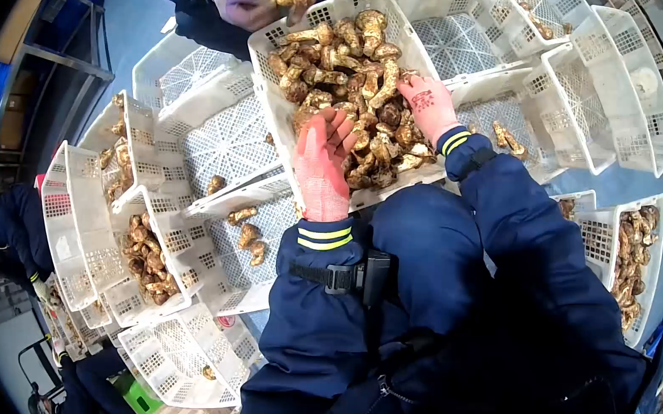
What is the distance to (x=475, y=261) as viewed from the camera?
1.030ft

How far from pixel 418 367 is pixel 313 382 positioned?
121 mm

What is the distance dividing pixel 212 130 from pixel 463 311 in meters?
0.926

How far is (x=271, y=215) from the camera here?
0.852 meters

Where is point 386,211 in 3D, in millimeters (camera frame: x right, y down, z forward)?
(82, 7, 381)

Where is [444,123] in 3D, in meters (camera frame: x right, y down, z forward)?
(0.189, -0.143, 0.393)

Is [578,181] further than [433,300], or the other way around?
[578,181]

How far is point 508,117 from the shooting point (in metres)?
0.710

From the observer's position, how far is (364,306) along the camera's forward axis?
0.322 meters

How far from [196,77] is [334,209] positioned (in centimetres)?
94.2

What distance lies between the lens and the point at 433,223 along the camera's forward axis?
0.333 meters

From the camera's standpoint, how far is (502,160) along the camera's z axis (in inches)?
12.14

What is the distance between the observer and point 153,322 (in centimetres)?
58.2

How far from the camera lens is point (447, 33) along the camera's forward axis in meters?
0.700

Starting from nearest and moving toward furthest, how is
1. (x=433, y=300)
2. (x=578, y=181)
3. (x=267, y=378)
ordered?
(x=267, y=378), (x=433, y=300), (x=578, y=181)

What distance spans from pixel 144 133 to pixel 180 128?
0.646ft

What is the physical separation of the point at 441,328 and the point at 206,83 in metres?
0.887

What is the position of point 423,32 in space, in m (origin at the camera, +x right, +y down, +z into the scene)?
(0.308, -0.612, 0.712)

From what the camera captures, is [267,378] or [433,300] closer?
[267,378]

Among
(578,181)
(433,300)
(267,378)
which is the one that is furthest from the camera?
(578,181)

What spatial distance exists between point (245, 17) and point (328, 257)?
1.214 feet

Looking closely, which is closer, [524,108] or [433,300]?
[433,300]

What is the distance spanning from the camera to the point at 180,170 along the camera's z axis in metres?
0.882
